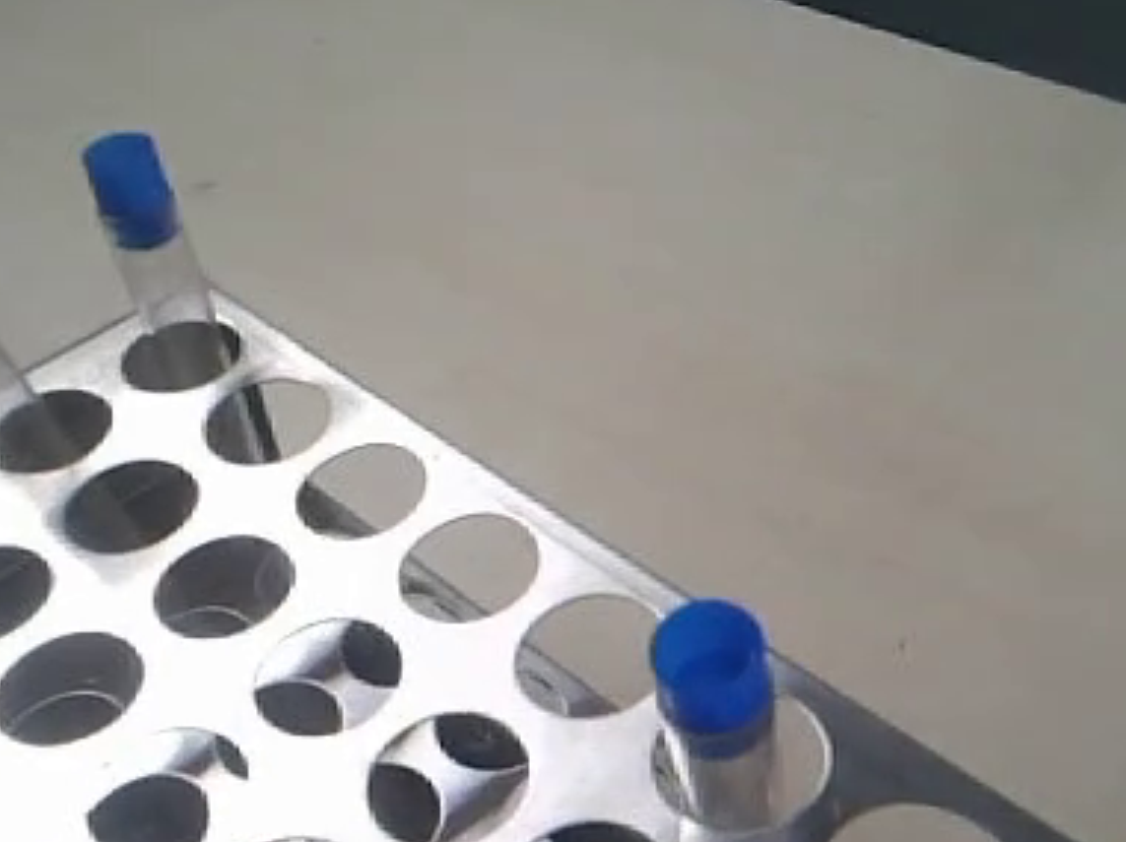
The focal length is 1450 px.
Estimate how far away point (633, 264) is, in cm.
40.6
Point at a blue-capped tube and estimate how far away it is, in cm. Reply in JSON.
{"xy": [710, 657], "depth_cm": 14.5}
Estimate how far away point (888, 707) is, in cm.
28.8
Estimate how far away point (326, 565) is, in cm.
21.5
